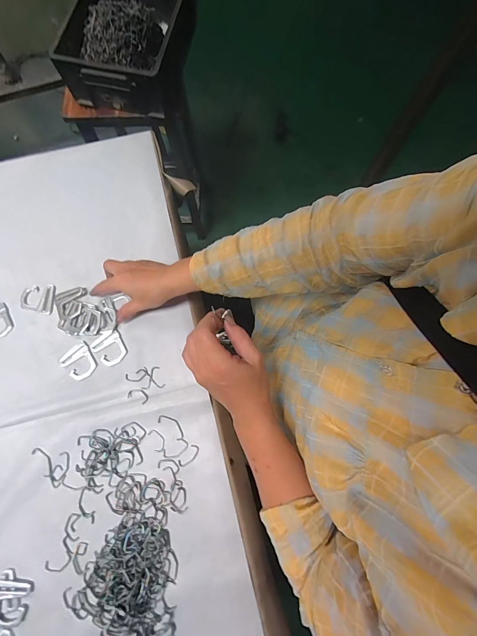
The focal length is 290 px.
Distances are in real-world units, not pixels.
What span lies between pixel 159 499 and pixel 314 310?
36.4 cm

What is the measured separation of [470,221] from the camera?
7.98 inches

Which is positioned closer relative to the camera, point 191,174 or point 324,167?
point 191,174

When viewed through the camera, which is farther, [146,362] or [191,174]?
[191,174]

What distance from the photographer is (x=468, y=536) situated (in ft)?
0.498

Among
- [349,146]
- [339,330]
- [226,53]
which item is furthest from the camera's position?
[349,146]

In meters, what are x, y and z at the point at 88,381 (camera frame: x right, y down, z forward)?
(-0.229, 0.097, 0.446)

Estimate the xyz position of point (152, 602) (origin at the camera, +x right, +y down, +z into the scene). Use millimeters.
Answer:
(-112, 369, 380)

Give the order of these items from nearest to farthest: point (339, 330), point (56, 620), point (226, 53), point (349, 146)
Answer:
point (339, 330) → point (56, 620) → point (226, 53) → point (349, 146)

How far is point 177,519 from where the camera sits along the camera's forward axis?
40.9 cm

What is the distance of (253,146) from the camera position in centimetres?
162.4

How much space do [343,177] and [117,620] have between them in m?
2.136

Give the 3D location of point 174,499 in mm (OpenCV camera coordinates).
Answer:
(-90, 256, 413)

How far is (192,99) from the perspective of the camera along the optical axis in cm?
115.8

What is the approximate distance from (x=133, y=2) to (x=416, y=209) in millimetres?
823

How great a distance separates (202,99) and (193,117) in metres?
0.171

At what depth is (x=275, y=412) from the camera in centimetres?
39.9

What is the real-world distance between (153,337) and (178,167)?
3.322ft

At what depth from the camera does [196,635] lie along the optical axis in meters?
0.378

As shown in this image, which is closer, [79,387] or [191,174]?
[79,387]

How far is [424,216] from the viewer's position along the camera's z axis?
0.796 ft

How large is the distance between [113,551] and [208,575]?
131 millimetres

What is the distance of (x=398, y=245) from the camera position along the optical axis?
0.260 m
